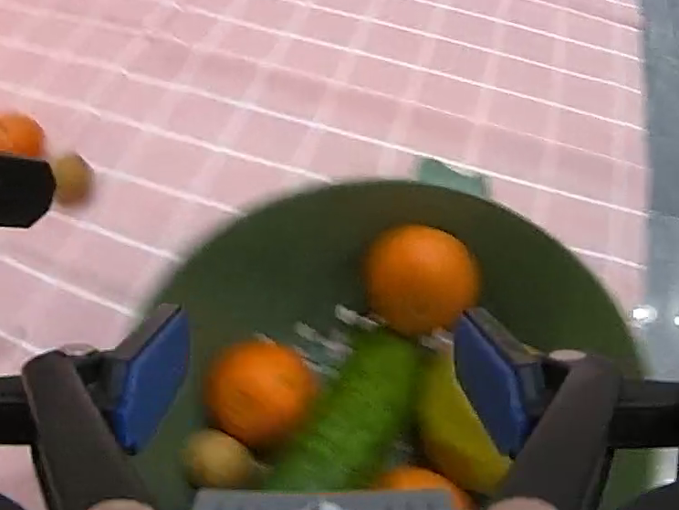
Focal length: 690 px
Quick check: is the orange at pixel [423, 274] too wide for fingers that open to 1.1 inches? Yes.
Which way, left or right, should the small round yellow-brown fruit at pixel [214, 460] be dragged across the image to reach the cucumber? right
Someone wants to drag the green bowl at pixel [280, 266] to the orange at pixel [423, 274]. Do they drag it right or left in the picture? right
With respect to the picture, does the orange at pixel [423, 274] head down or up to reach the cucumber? down
